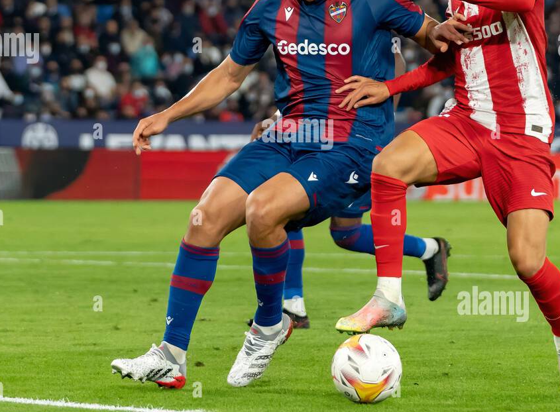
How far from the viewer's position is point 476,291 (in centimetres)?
1025

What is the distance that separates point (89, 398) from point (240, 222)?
1153 mm

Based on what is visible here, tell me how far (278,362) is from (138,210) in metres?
12.0

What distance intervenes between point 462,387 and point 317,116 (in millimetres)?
1545

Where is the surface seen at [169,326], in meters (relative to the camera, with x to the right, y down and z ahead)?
(-0.53, 0.58, 6.28)

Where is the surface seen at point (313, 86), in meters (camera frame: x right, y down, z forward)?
(0.17, -0.61, 6.68)

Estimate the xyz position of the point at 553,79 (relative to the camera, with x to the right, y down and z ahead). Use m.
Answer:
(5.33, -2.46, 25.30)

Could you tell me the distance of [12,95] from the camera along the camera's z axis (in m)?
21.4

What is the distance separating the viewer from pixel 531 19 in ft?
20.5

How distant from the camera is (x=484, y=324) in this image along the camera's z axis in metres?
8.61

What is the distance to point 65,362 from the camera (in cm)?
698

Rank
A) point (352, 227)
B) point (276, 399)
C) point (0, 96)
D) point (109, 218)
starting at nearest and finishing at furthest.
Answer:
point (276, 399)
point (352, 227)
point (109, 218)
point (0, 96)

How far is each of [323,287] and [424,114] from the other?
13254mm

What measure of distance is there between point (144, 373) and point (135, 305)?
3.49 metres

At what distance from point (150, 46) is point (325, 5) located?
17100 millimetres

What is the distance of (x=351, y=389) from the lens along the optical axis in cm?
587

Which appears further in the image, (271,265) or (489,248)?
(489,248)

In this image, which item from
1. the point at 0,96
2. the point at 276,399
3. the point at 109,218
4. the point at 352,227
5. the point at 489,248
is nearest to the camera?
the point at 276,399

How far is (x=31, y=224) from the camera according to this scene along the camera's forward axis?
16.4 metres

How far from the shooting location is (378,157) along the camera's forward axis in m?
6.25

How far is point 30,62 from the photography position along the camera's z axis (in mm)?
22069

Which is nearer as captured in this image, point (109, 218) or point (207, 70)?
point (109, 218)
